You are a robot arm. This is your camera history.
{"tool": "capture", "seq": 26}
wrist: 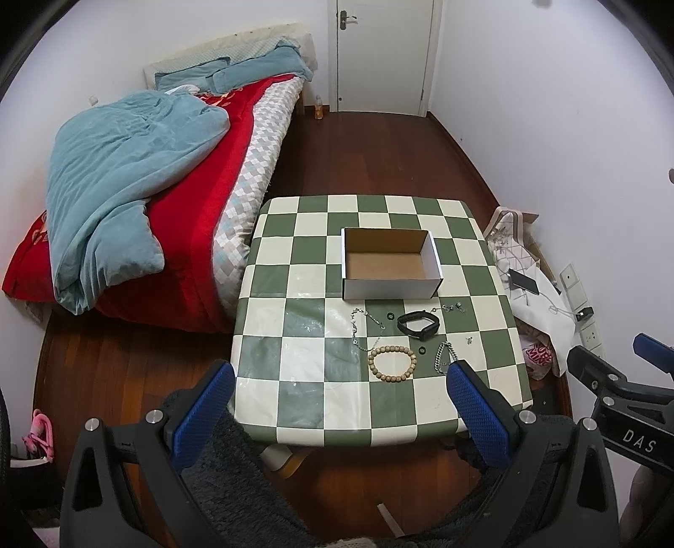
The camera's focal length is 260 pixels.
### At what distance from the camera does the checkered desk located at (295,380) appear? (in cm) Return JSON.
{"value_cm": 41.1}

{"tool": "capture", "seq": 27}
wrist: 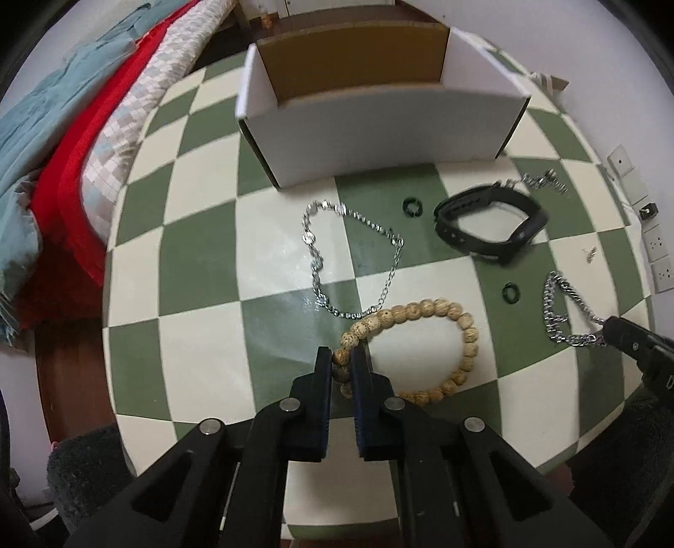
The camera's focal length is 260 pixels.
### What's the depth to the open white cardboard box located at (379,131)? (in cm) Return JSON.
{"value_cm": 13.4}

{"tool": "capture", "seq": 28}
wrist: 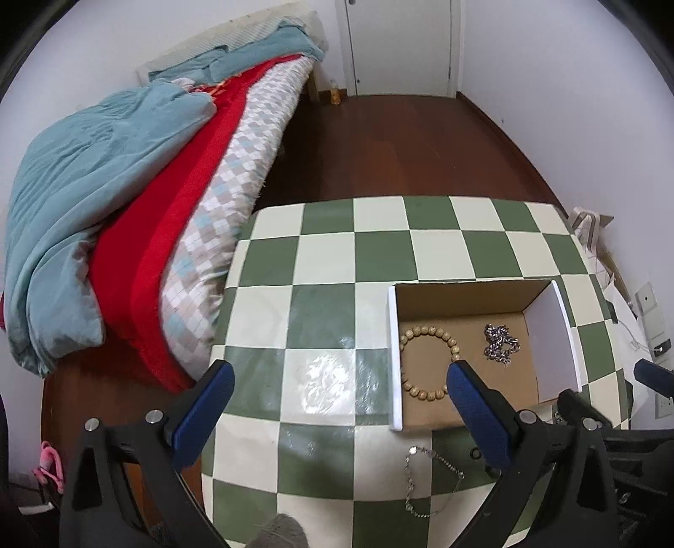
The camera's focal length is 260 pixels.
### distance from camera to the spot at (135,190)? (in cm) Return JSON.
{"value_cm": 39.3}

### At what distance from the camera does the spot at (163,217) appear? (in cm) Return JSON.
{"value_cm": 35.2}

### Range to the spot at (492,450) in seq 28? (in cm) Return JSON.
{"value_cm": 6.0}

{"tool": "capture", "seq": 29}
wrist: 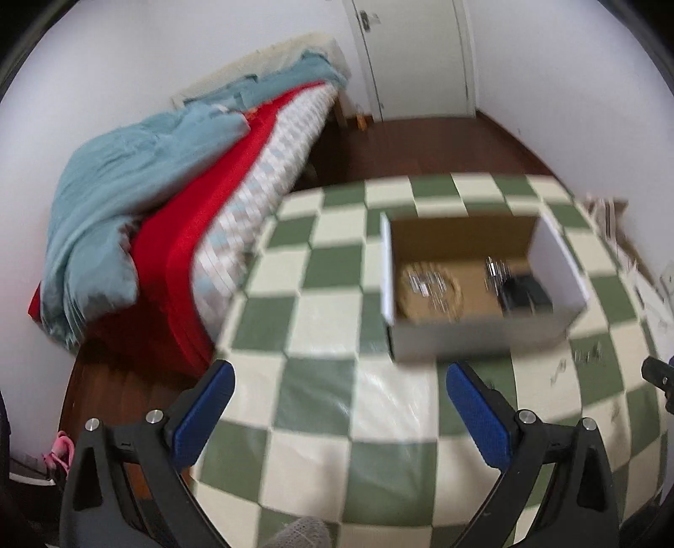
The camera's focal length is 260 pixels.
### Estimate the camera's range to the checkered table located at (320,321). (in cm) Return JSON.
{"value_cm": 27.8}

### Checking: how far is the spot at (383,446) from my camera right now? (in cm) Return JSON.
{"value_cm": 18.5}

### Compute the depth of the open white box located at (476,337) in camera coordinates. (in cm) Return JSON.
{"value_cm": 18.6}

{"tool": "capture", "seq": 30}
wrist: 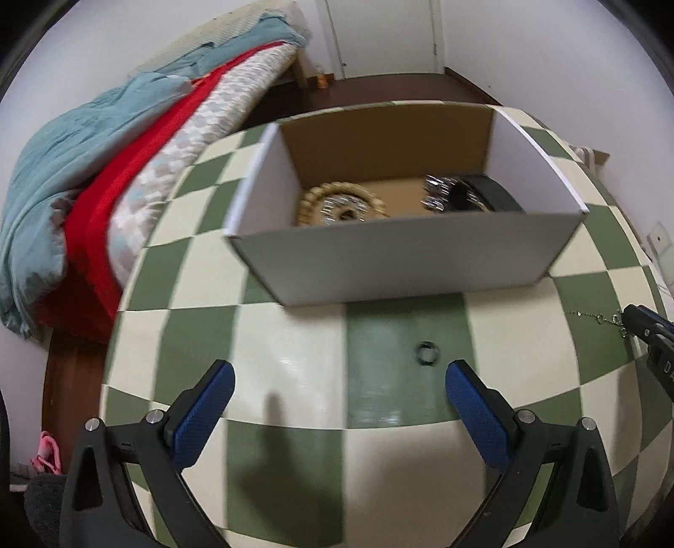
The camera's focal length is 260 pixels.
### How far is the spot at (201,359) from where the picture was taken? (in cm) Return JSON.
{"value_cm": 15.9}

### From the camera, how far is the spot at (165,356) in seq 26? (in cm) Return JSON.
{"value_cm": 85.3}

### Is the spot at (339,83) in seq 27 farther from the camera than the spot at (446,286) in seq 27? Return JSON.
{"value": true}

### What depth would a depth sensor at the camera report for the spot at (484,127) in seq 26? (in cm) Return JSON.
{"value_cm": 122.0}

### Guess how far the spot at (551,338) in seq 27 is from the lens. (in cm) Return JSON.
{"value_cm": 13.2}

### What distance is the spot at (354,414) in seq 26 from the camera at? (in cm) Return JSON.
{"value_cm": 38.1}

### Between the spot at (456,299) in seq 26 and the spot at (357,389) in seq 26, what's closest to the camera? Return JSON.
{"value": "spot at (357,389) in seq 26"}

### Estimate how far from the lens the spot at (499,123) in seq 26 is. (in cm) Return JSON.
{"value_cm": 105.1}

